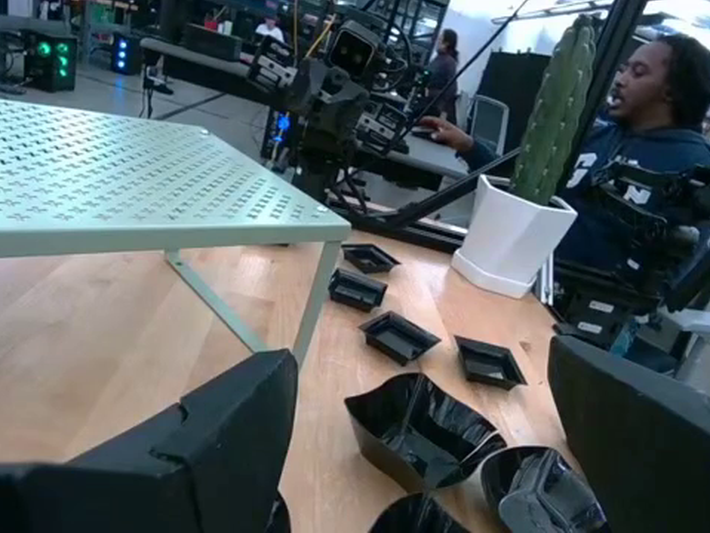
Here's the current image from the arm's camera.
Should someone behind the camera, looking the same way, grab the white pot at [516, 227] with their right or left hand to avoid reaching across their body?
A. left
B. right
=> B. right
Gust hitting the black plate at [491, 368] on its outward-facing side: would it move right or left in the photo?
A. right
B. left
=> B. left
